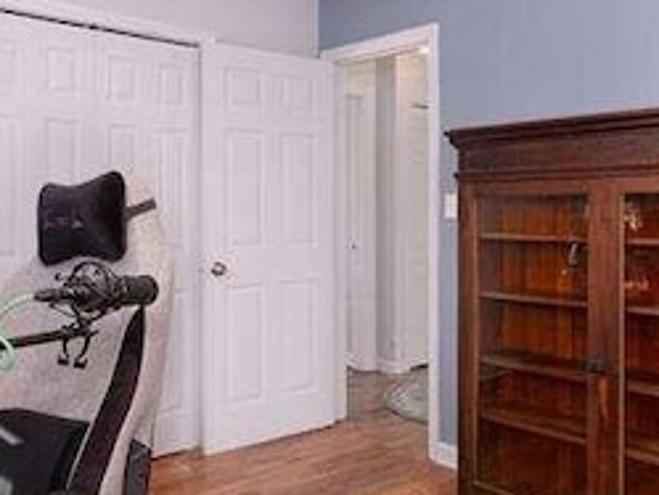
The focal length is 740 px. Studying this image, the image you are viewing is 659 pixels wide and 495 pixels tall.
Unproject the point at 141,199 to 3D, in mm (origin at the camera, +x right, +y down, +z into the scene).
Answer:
(-483, -129, 2013)

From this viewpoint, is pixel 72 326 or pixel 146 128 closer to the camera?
pixel 72 326

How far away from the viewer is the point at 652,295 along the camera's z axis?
2569mm

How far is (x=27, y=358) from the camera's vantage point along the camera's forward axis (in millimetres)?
2030

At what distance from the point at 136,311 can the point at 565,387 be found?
1.82m

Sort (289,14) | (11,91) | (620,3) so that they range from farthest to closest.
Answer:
1. (289,14)
2. (11,91)
3. (620,3)

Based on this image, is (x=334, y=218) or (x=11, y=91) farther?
(x=334, y=218)

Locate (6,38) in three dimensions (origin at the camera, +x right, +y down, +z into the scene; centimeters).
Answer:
(-138, -91, 335)

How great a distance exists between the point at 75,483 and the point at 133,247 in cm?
57

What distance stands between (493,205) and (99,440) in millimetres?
1896

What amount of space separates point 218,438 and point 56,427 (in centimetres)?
209

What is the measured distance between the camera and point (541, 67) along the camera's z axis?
3.18 meters

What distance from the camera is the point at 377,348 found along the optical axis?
18.8ft

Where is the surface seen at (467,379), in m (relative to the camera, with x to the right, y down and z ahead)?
(0.60, 0.56, 3.12)

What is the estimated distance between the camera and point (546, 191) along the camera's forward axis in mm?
2792

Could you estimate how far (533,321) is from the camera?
10.0 ft

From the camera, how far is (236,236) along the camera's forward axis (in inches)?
155

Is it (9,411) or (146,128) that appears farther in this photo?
(146,128)

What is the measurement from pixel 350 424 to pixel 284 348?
0.64 metres

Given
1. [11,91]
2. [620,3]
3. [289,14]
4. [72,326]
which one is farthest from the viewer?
[289,14]

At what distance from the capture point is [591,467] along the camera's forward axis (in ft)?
8.72

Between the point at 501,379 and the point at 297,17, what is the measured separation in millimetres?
2413

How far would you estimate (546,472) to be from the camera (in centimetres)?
295
